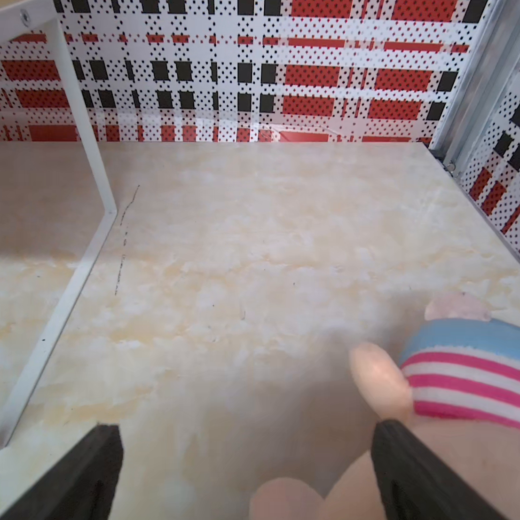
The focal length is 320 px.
To get my fingers lined up with the soft toy @ x=511, y=380, which way and how far do I move sideways (millimeters)? No need to be exact.
108 mm to the right
In the approach direction, what's the distance between the fingertips and the soft toy @ x=511, y=380 (millimeters)? No need to be exact.
about 34 mm
